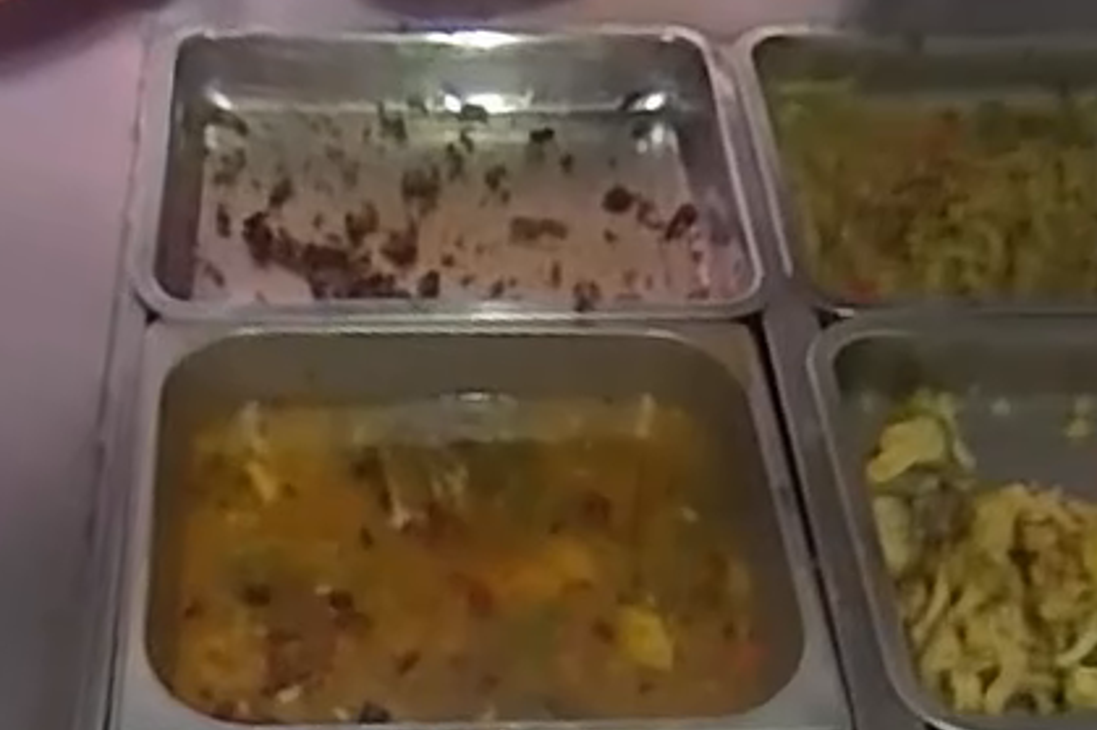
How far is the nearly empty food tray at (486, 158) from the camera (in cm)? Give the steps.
Edges: (144, 174), (742, 174)
Real size ≈ 35.4 cm
Size in pixels = 742 − 144 = 598 px
Focal length ≈ 1580 px
Depth = focal length × real size / size in pixels = 1580 × 35.4 / 598 = 93.5 cm
